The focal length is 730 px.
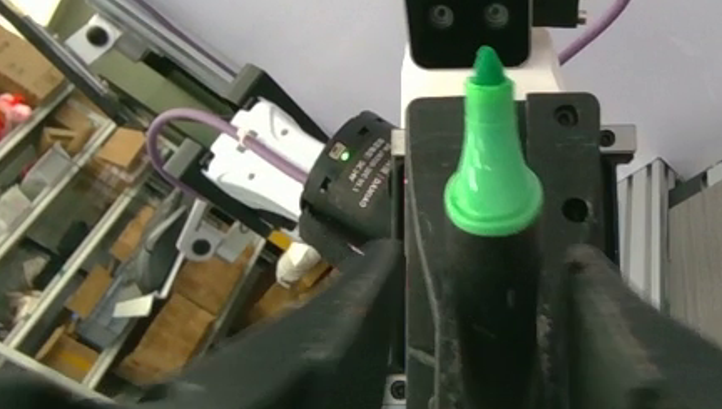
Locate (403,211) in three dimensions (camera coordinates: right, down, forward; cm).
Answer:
(1.6, 0.2, 25.6)

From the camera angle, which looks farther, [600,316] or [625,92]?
[625,92]

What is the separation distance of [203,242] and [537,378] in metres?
0.849

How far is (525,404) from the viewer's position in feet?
0.433

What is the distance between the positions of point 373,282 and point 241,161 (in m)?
0.369

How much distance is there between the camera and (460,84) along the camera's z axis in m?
0.245

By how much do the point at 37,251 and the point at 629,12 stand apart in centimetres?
395.3

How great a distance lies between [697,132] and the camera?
2.509ft

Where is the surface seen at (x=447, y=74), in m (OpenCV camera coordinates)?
(0.030, -0.045, 0.247)

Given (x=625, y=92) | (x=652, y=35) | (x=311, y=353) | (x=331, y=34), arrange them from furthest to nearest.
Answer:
1. (x=331, y=34)
2. (x=625, y=92)
3. (x=652, y=35)
4. (x=311, y=353)

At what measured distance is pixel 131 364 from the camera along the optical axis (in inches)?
155.08

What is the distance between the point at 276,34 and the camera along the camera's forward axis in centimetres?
85.3

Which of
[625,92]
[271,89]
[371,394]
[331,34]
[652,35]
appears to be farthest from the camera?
[331,34]

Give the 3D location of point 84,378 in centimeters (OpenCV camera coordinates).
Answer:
(-131.2, 83.8, 384.1)

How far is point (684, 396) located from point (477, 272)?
0.178ft

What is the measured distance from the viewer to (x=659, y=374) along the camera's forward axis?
0.245 feet

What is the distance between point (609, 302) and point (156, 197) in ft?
14.727

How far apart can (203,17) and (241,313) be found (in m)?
3.715

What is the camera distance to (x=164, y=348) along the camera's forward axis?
13.243 ft

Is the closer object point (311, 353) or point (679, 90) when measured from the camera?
point (311, 353)

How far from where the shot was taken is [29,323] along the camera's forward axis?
3.790 meters

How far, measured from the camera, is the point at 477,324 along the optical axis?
0.124 meters

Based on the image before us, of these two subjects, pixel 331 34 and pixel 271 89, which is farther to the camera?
pixel 331 34
